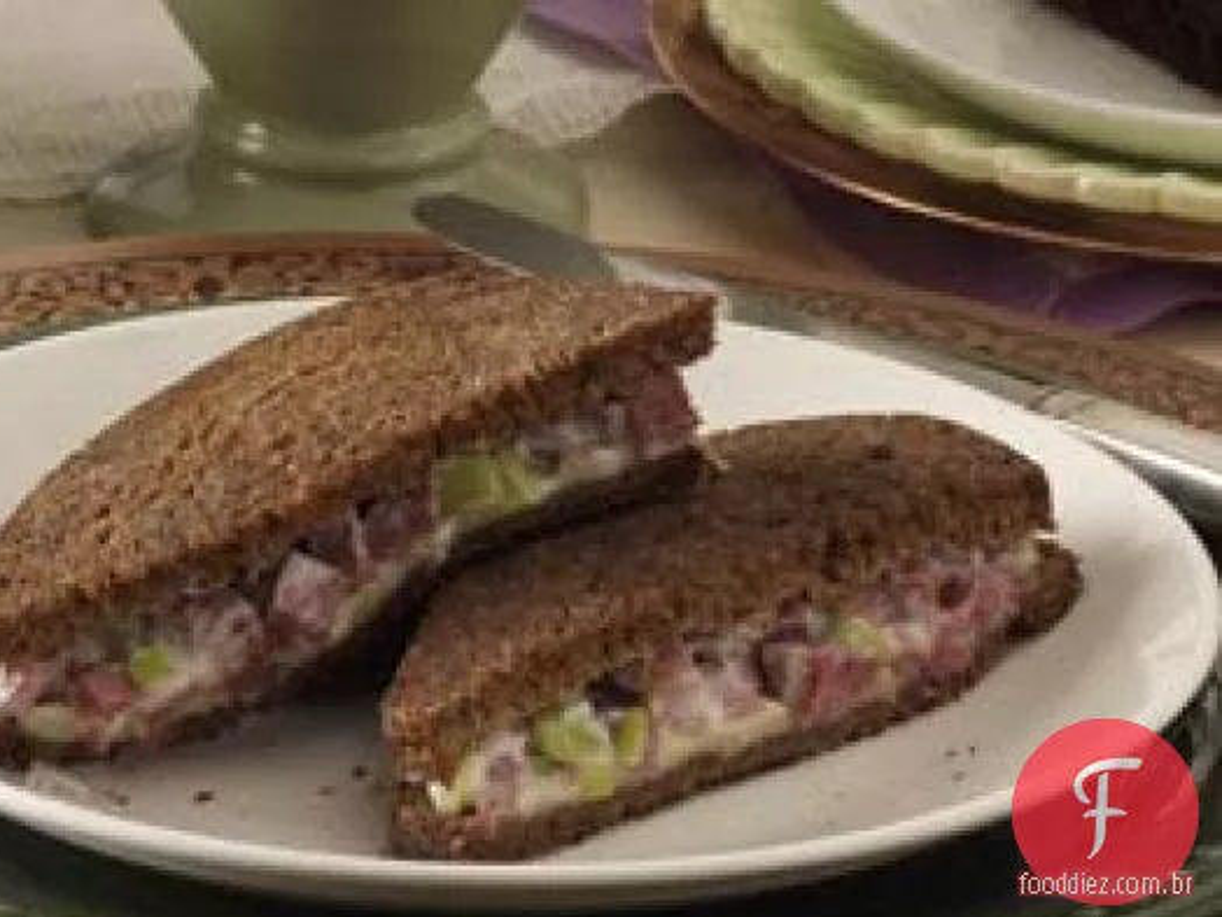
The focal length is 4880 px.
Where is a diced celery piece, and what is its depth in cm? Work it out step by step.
Position in the image: (486, 486)
Opposite edges: (439, 486), (539, 484)
Span in pixels = √((539 − 439)² + (486 − 484)²) = 100 px
Physical span ≈ 1.5 cm
Depth = focal length × physical span / span in pixels = 4880 × 1.5 / 100 = 73.2 cm
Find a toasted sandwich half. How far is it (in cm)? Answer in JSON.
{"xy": [311, 502], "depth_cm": 72.0}
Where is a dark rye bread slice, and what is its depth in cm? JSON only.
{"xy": [308, 439], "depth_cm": 73.5}
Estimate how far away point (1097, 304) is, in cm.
96.7
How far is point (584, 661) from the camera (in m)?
0.71
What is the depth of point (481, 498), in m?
0.74
